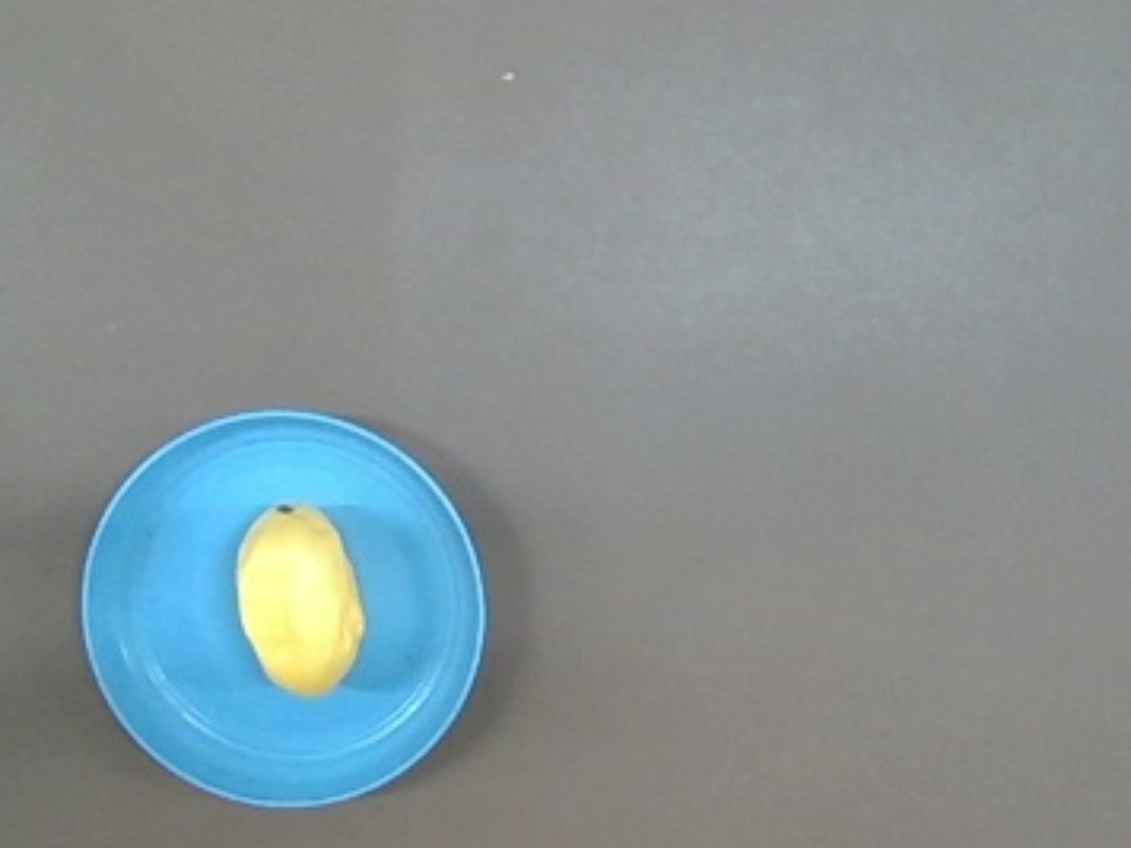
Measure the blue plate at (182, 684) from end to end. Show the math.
Physical size ≈ 19.7 cm
Edge pixels: (84, 608), (484, 608)
Size in pixels = 484 - 84 = 400 px
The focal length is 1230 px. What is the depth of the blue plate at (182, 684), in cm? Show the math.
Depth = focal length · physical size / size in pixels = 1230 · 19.7 / 400 = 60.6 cm
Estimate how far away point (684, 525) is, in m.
0.62
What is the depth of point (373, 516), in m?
0.61
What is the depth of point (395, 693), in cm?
62.1
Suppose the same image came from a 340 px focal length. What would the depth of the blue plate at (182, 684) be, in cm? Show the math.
Depth = focal length · physical size / size in pixels = 340 · 19.7 / 400 = 16.7 cm
